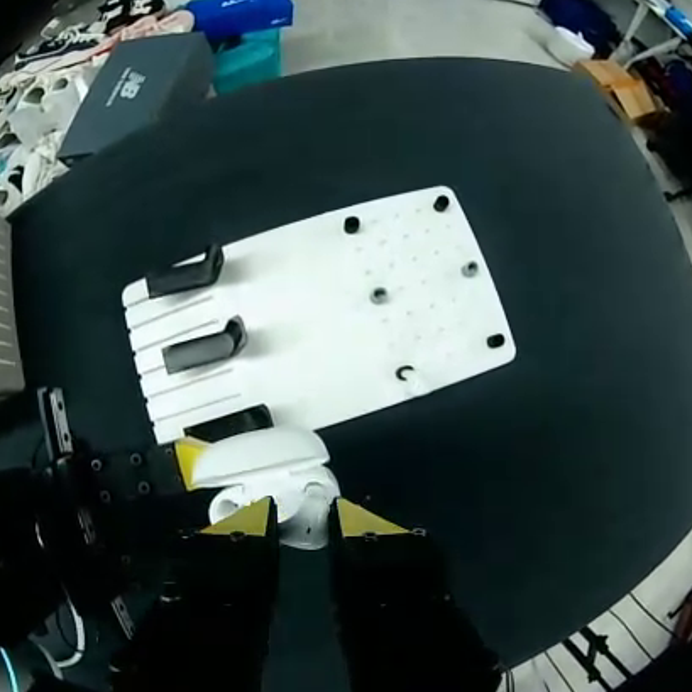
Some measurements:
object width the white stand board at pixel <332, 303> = 16 centimeters
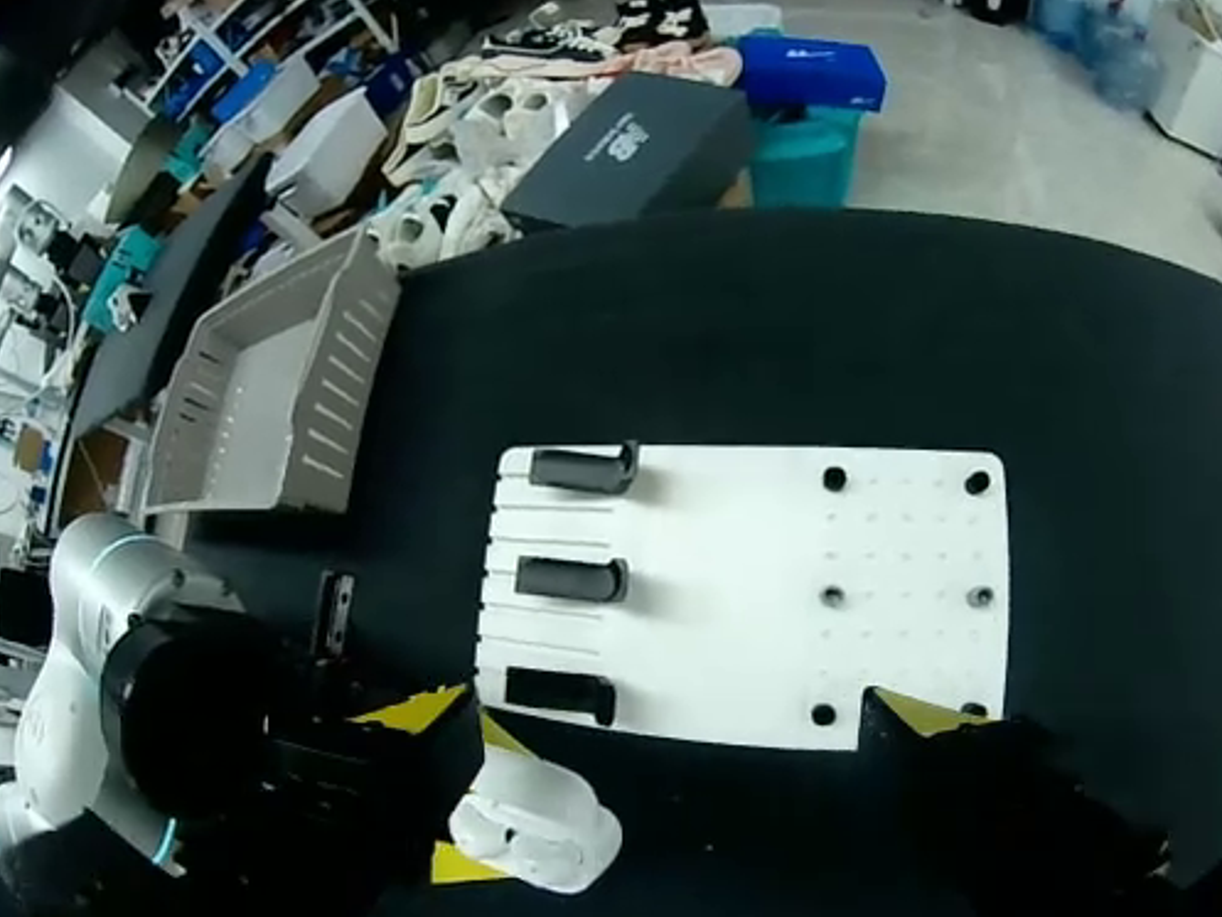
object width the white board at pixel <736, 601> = 16 centimeters
